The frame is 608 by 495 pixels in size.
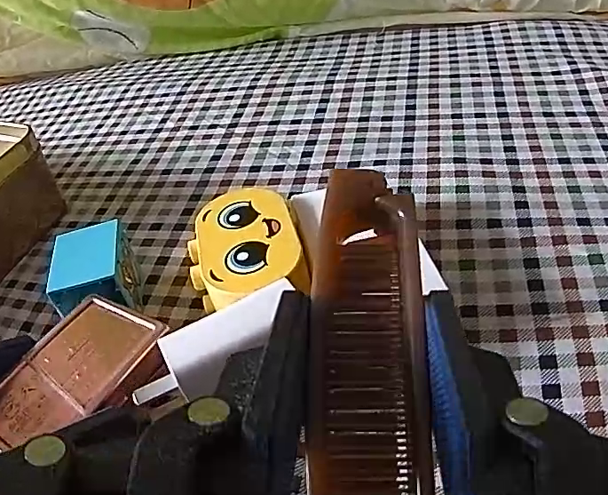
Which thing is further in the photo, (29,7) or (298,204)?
(29,7)

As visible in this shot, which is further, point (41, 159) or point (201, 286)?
point (41, 159)

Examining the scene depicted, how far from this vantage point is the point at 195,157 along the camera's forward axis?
318mm

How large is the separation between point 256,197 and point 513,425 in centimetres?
16.2

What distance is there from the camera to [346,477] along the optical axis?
9.9cm

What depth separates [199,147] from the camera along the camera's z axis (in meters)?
0.325

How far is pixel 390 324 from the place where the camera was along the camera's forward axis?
115 mm

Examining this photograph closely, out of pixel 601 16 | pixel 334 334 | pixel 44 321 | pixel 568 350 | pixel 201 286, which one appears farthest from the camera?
pixel 601 16

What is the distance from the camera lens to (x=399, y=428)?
0.103 m

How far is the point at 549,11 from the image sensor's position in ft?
1.220

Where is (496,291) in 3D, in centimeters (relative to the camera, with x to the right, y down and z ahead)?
(7.4, 1.8, 20.3)

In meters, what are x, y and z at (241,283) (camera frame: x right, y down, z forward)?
(-0.021, 0.012, 0.188)

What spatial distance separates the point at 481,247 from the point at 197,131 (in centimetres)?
20.1

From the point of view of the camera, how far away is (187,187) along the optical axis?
296 mm

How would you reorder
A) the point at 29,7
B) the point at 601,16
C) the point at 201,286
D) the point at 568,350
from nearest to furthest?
the point at 568,350, the point at 201,286, the point at 601,16, the point at 29,7

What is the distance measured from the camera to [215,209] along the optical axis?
0.728 ft

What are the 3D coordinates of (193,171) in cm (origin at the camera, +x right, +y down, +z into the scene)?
(-6.4, -4.2, 30.7)

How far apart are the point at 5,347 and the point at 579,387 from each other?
0.197 metres

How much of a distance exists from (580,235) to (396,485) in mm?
161

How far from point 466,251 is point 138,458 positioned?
17.7 centimetres

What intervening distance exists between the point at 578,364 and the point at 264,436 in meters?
0.133

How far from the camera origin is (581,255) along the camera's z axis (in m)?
0.205
